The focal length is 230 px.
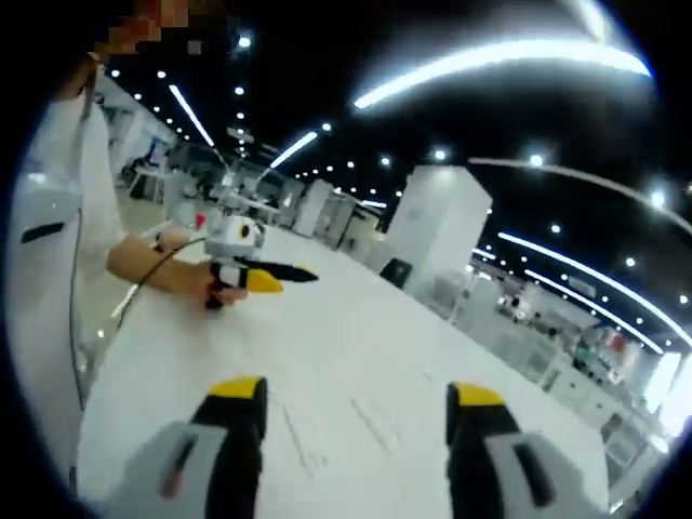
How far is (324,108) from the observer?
281.4 centimetres

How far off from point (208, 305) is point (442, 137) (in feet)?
10.930

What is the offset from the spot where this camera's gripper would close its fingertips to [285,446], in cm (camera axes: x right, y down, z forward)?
(-8.1, 11.3, 4.8)

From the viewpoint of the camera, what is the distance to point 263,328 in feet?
1.212

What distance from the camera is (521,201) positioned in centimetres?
294.9

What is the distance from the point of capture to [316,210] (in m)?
5.471

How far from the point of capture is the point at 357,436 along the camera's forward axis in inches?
8.94

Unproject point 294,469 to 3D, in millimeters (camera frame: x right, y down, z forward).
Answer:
(-57, 179, 152)

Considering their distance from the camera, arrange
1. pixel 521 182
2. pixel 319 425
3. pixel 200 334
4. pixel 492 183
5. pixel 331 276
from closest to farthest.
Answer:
pixel 319 425, pixel 200 334, pixel 331 276, pixel 521 182, pixel 492 183

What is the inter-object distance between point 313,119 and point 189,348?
13.864ft

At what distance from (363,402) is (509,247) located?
5.657 metres

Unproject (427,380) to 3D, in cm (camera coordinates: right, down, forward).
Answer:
(15.3, 21.4, 43.1)

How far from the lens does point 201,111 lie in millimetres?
3232

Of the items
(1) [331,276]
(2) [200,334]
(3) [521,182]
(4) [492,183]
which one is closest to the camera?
(2) [200,334]

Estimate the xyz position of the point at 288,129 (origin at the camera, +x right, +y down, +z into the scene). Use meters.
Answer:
(-1.394, -3.115, 3.834)

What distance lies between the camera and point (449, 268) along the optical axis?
3.083 m

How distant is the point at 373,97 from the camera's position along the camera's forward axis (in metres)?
2.010

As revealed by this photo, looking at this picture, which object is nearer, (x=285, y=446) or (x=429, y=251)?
(x=285, y=446)

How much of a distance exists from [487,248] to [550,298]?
2159 mm

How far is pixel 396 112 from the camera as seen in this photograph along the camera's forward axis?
241.8 cm

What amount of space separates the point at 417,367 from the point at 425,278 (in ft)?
8.469

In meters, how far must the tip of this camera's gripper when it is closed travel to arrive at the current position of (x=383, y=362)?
0.331

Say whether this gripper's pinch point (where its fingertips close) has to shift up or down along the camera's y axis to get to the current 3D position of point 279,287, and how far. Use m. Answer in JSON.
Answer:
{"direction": "up", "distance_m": 0.046}

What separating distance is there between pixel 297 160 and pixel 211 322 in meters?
5.718

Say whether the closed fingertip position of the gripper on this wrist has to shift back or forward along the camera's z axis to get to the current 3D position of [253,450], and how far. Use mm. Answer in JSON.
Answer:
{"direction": "back", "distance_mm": 70}
